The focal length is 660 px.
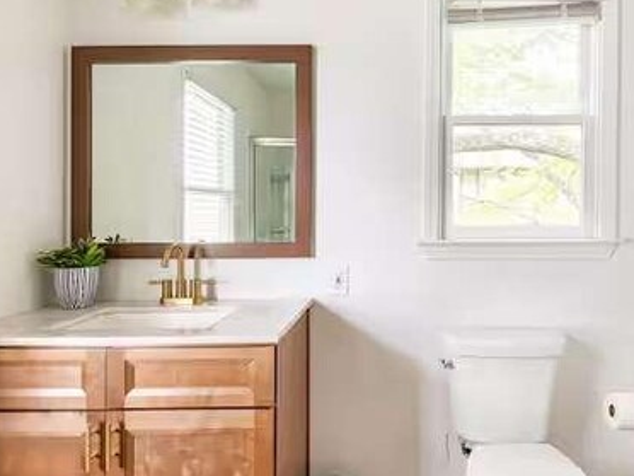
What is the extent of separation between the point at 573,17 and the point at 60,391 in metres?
2.12

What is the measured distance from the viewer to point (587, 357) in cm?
244

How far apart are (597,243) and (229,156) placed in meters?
1.41

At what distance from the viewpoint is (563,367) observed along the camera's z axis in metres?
2.45

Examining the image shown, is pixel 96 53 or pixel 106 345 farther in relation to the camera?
pixel 96 53

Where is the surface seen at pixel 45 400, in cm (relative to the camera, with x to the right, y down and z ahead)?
(-71, 42, 187)

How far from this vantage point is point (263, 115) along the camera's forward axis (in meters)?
2.51

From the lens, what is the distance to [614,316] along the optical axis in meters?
2.43

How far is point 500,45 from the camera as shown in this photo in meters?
2.46

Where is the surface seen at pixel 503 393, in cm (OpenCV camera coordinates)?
(65, 53, 229)

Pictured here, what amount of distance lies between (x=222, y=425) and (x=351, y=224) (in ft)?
3.09

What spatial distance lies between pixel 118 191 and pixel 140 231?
171 millimetres

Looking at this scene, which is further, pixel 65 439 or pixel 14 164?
pixel 14 164

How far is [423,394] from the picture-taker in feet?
8.27

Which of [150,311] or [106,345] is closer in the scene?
[106,345]

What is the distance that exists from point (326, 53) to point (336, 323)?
102 cm

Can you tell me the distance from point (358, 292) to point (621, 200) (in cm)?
104

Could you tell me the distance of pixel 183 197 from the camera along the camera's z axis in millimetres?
2569

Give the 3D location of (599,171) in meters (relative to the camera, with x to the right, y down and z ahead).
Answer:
(1.06, -0.25, 2.40)

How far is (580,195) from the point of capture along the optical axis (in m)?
2.45

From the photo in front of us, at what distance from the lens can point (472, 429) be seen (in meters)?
2.32
